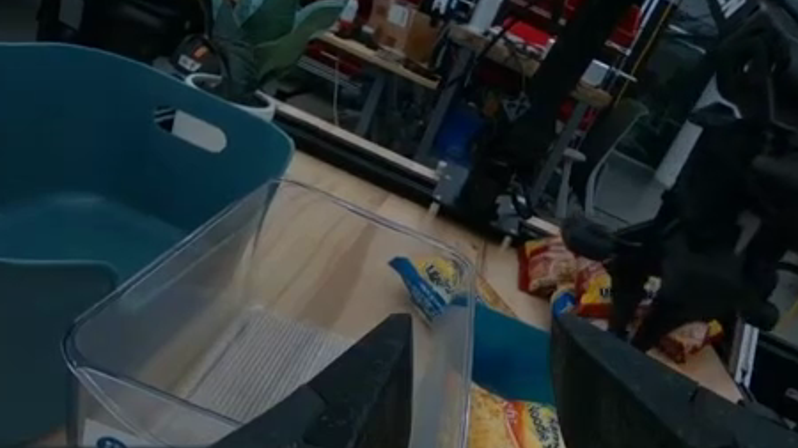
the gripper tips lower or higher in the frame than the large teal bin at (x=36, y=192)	lower
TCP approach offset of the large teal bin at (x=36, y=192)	31.5 cm
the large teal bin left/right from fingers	31.0 cm to the left
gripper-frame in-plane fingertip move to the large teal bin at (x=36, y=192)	31.0 cm to the left, 5.2 cm down
